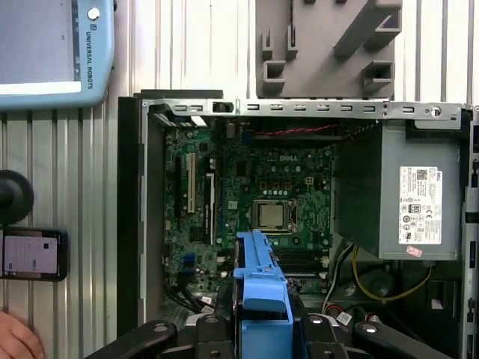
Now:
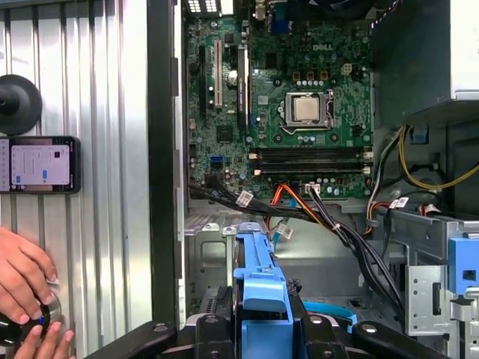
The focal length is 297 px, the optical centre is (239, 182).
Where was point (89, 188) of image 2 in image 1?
[75, 277]
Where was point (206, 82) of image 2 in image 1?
[181, 187]
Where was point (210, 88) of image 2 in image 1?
[184, 194]
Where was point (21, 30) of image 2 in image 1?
[16, 130]
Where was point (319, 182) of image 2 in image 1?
hidden
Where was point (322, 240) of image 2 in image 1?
hidden
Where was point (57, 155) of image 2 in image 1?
[46, 247]
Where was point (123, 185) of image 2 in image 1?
[105, 273]
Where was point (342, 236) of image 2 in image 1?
hidden
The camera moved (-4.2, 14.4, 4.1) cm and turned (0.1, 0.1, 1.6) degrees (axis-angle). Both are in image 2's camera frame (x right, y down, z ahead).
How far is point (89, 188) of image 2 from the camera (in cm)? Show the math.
In image 1: (75, 277)
Lens distortion: small
With the camera's turn undone = (75, 277) rotated by (-0.1, -0.1, -1.6) degrees = (77, 282)
Disparity in y = 282 - 188 = 94 px
Pixels from centre = 282 - 182 = 100 px
Depth = (focal length * move down - pixels from centre * move ahead) / disparity = (297 * 14.4 - 100 * 4.1) / 94 = (4276.8 - 410) / 94 = 3866.8 / 94 = 41.1 cm
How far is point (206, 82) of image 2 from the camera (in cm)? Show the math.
In image 1: (181, 187)
Lens distortion: small
With the camera's turn undone = (181, 187) rotated by (-0.1, -0.1, -1.6) degrees = (181, 189)
Disparity in y = 189 - 82 = 107 px
Pixels from centre = 189 - 182 = 7 px
Depth = (focal length * move down - pixels from centre * move ahead) / disparity = (297 * 14.4 - 7 * 4.1) / 107 = (4276.8 - 28.7) / 107 = 4248.1 / 107 = 39.7 cm
